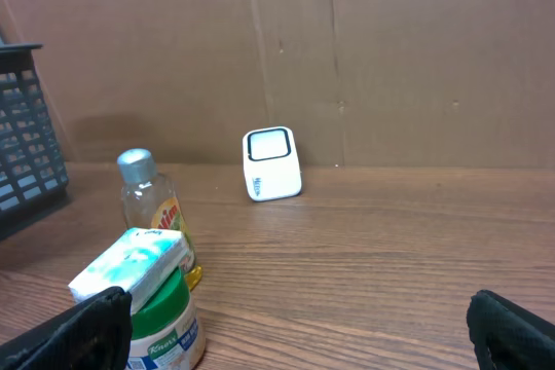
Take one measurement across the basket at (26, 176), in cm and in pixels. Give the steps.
Physical size ~ 26.3 cm
Edge pixels: (25, 44), (25, 208)
Size in pixels = 208 - 44 = 164 px
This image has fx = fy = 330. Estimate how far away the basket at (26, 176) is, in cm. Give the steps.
Distance = focal length * physical size / size in pixels = 330 * 26.3 / 164 = 52.9 cm
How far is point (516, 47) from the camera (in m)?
0.478
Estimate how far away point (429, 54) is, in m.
0.520
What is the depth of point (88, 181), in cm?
73.5
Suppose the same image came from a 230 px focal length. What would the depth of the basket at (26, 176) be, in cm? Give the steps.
Distance = focal length * physical size / size in pixels = 230 * 26.3 / 164 = 36.9 cm
